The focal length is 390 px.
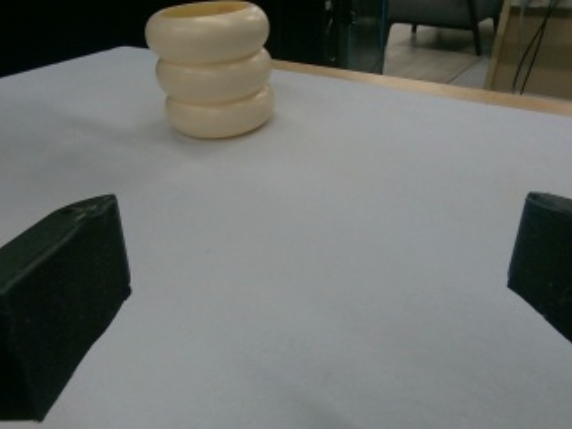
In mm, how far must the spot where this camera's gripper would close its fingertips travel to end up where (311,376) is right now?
76

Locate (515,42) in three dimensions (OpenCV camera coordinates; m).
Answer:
(0.779, -0.585, 1.298)

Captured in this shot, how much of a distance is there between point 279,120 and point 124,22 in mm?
798

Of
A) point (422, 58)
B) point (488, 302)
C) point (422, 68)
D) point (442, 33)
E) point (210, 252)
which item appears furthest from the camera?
point (442, 33)

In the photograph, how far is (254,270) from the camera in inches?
8.36

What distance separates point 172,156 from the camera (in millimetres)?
331

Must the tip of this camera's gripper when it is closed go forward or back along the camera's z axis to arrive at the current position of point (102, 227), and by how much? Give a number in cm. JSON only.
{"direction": "back", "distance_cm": 3.2}

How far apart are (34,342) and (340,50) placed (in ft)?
5.719

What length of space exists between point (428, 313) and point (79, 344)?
0.499ft

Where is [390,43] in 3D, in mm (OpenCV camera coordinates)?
(947, -1544, 3489)

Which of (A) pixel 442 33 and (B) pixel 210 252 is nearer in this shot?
(B) pixel 210 252

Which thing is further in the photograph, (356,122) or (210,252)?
(356,122)

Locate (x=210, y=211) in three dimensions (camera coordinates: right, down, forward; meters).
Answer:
(-0.051, -0.002, 0.261)

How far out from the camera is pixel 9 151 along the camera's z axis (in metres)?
0.358

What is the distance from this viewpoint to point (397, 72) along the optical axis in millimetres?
2810

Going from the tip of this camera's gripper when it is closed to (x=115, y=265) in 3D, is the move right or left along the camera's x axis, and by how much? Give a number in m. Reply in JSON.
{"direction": "left", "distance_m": 0.047}

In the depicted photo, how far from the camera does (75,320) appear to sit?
2.81 inches

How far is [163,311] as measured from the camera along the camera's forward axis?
0.634ft

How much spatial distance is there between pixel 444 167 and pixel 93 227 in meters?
0.265

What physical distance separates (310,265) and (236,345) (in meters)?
0.061

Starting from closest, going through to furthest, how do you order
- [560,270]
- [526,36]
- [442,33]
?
1. [560,270]
2. [526,36]
3. [442,33]

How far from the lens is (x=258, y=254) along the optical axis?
22.3cm

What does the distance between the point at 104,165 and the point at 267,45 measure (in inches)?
49.87

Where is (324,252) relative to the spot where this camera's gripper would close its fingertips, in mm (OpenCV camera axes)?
(12, 15, 108)

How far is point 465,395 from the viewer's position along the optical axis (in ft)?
0.485

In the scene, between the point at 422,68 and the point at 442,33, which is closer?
the point at 422,68

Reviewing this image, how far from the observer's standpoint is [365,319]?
18.1cm
